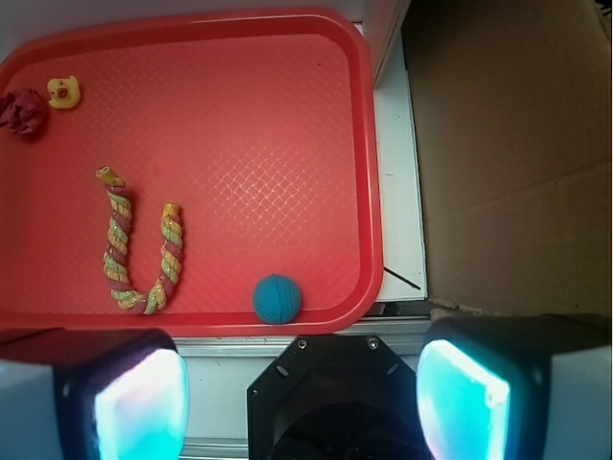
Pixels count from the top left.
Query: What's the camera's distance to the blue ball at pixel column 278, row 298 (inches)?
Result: In camera coordinates, the blue ball at pixel column 278, row 298 has a depth of 10.5in.
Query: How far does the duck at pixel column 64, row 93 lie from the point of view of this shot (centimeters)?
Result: Measured from the camera, the duck at pixel column 64, row 93 is 30.5cm away.
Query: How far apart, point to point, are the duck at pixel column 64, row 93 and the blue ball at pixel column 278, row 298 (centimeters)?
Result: The straight-line distance between the duck at pixel column 64, row 93 and the blue ball at pixel column 278, row 298 is 30.1cm.
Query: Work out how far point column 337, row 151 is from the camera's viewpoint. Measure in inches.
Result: The camera sees point column 337, row 151 at a depth of 11.8in.
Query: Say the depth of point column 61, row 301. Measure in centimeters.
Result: Looking through the camera, point column 61, row 301 is about 29.4cm away.
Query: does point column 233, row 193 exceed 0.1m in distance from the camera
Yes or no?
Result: Yes.
